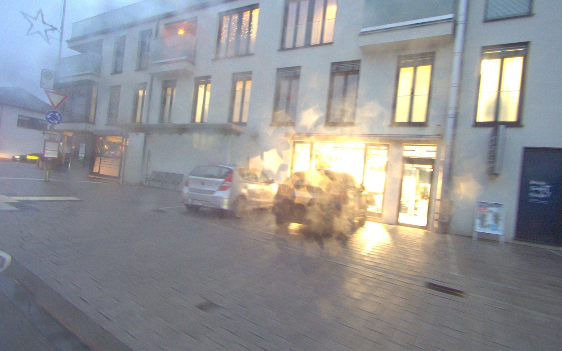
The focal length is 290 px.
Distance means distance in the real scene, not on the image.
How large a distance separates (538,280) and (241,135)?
1117 cm

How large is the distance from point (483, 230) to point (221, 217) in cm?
743

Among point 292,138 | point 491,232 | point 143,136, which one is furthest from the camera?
point 143,136

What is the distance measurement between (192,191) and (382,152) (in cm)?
826

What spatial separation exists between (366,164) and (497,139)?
3.99 meters

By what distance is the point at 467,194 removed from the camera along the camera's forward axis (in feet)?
29.8

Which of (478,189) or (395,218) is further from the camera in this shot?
(395,218)

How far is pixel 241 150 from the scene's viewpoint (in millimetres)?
13402

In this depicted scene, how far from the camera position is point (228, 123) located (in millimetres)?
13911

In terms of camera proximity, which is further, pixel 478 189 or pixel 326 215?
pixel 478 189

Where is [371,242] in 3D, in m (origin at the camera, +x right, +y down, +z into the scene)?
(2.03, 1.31, 6.60)

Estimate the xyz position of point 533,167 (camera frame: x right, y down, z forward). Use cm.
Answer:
(738, -45, 850)

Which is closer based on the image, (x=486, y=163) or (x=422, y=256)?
(x=422, y=256)

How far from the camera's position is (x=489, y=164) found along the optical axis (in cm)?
884

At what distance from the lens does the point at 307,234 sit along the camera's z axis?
671 centimetres

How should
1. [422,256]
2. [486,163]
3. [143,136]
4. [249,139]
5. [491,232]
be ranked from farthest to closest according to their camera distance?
[143,136] > [249,139] > [486,163] > [491,232] > [422,256]

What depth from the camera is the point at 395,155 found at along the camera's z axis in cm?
1017

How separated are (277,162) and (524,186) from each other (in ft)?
27.6

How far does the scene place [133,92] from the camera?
57.3 feet

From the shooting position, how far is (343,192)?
6.15 m

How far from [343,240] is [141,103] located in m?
16.3

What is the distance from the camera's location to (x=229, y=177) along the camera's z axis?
782 cm

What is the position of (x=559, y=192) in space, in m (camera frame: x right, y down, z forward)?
(7.86, 0.24, 8.19)
